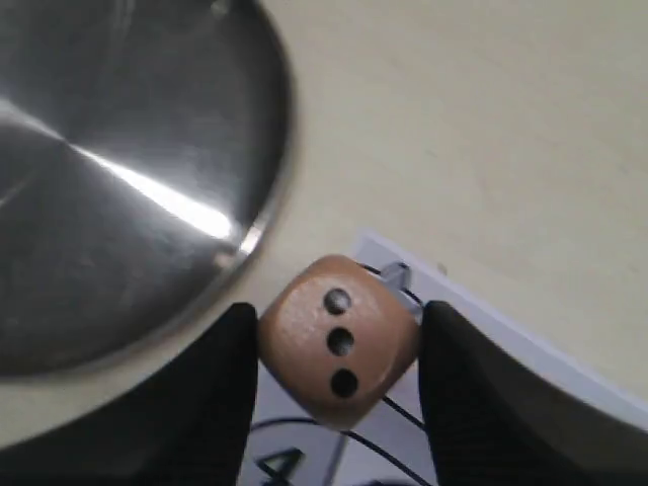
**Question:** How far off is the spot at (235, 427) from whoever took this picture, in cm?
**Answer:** Roughly 6.5 cm.

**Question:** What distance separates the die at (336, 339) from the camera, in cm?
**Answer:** Maybe 10.1 cm.

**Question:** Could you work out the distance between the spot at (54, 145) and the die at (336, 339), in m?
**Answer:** Close to 0.252 m.

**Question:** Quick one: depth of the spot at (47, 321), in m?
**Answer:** 0.262 m.

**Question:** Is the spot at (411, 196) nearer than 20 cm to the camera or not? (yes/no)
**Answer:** no

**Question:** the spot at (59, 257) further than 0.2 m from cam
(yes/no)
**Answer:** yes

